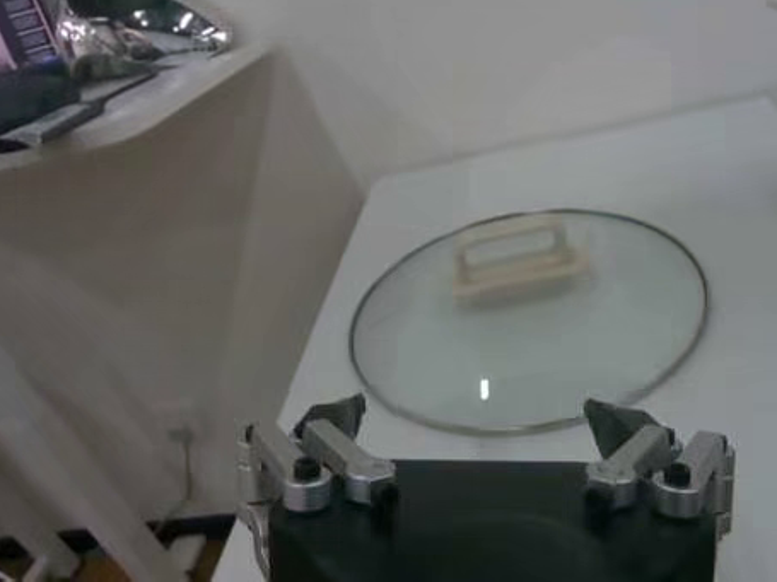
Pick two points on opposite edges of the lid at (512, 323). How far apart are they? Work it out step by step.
Real size ≈ 27.5 cm
Endpoints: (352, 360), (703, 281)
Size in the image = √((703 − 352)² + (360 − 281)²) = 360 px
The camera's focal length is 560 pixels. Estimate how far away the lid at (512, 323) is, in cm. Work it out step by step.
Distance from the camera = focal length × real size / size in the image = 560 × 27.5 / 360 = 42.8 cm
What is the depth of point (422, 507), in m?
0.146
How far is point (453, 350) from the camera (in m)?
0.423
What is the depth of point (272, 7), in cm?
66.8
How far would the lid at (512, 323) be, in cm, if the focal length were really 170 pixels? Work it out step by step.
Distance from the camera = focal length × real size / size in the image = 170 × 27.5 / 360 = 13.0 cm
